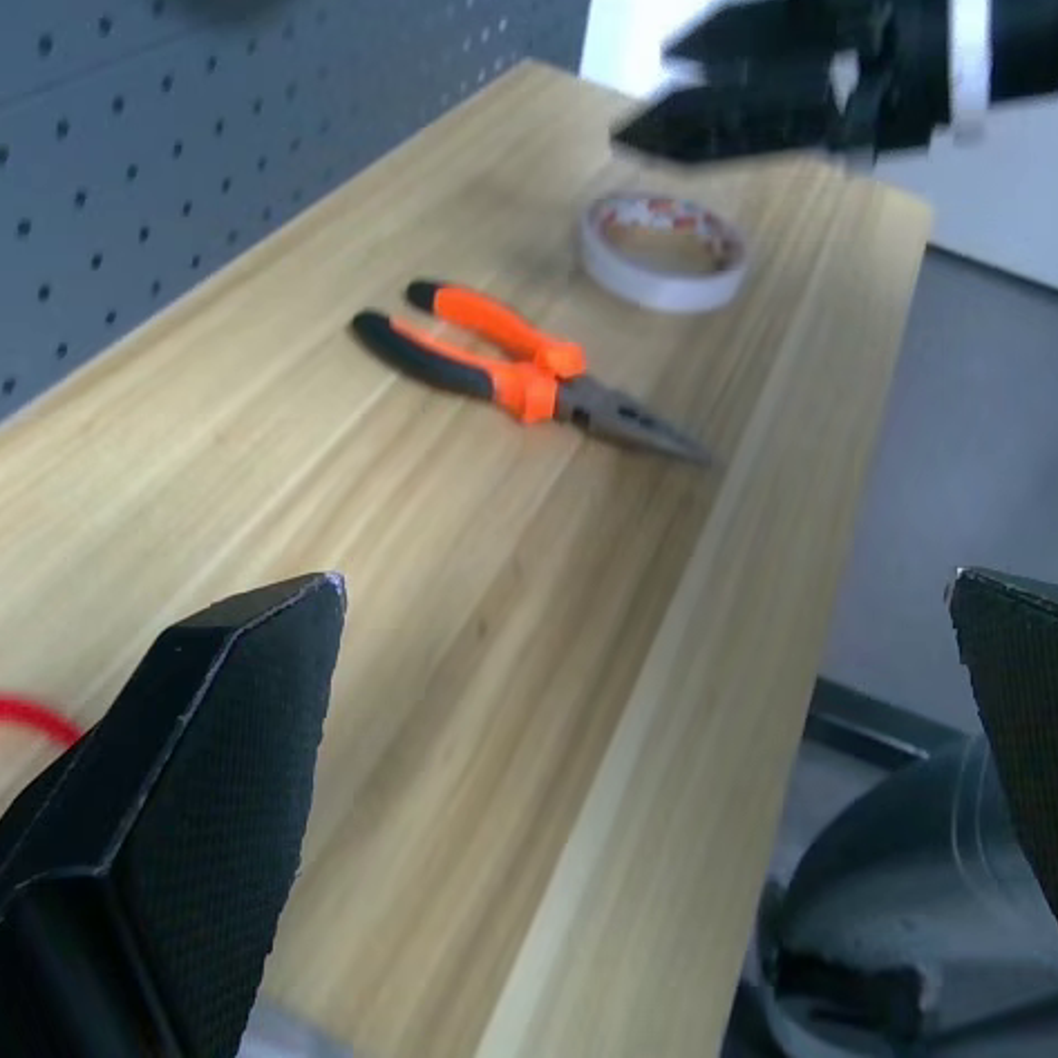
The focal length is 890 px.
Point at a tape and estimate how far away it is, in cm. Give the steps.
Location: (665, 253)
Endpoints: (580, 247), (745, 260)
Size in the image = √((745 − 580)² + (260 − 247)²) = 166 px
True size ≈ 8.5 cm
Depth = focal length × true size ÷ size in the image = 890 × 8.5 ÷ 166 = 45.6 cm
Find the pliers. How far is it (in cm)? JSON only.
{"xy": [546, 385], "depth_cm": 35.0}
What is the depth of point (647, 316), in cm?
42.2
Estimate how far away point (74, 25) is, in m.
0.271
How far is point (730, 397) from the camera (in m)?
0.392
